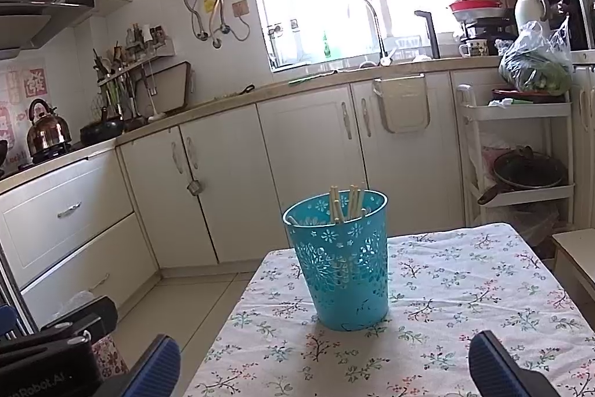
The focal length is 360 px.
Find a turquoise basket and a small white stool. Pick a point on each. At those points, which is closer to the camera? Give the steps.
Turquoise basket: at (342, 259), depth: about 41.1 cm
Small white stool: at (587, 261), depth: about 71.9 cm
Comparison: 41.1 < 71.9
Answer: turquoise basket
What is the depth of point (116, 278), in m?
1.399
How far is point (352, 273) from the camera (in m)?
0.421
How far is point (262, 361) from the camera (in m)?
0.432
